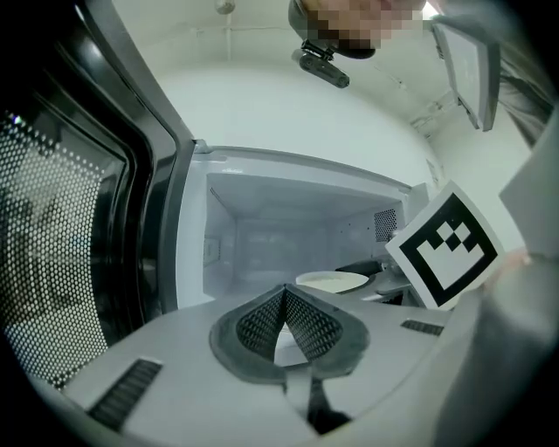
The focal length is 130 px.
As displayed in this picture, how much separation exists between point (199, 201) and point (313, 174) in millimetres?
119

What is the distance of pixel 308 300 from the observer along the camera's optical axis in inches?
3.07

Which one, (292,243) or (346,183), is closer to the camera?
(346,183)

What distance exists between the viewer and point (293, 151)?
13.2 cm

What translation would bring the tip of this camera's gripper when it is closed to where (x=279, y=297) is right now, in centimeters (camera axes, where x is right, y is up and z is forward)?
(-0.9, -0.6, -1.4)

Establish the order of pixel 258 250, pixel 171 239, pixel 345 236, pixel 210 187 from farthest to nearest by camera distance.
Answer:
pixel 258 250
pixel 345 236
pixel 210 187
pixel 171 239

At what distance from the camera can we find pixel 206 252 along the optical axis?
0.20 meters

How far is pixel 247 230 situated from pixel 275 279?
0.16 meters

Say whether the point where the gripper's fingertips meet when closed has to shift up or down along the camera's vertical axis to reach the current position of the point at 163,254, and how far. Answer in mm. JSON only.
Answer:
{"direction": "up", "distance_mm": 30}

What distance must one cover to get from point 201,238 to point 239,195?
0.272 feet

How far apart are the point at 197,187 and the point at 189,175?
0.01 m

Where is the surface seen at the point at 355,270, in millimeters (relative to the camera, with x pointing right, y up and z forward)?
(116, -75, 181)

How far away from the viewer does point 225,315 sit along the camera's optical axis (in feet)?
0.20

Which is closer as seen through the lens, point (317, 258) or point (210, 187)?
point (210, 187)

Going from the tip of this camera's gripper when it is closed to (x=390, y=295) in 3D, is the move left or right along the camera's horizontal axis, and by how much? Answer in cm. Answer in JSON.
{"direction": "right", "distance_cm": 7.7}

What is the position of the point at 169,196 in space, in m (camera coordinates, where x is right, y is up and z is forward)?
(-0.080, 0.018, 0.077)

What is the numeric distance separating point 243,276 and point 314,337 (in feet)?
1.03

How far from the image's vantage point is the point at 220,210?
0.20 metres

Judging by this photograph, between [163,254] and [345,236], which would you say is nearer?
[163,254]

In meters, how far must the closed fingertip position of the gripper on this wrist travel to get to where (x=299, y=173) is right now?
0.11

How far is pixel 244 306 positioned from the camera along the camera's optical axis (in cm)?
7.2

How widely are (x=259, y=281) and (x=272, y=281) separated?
0.04 metres

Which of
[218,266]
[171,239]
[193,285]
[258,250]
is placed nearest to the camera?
[171,239]

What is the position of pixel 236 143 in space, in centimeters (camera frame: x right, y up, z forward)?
(-4.6, 8.2, 12.2)

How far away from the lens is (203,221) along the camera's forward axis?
117mm

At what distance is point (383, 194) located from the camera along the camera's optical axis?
158 millimetres

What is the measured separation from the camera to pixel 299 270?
37.5 centimetres
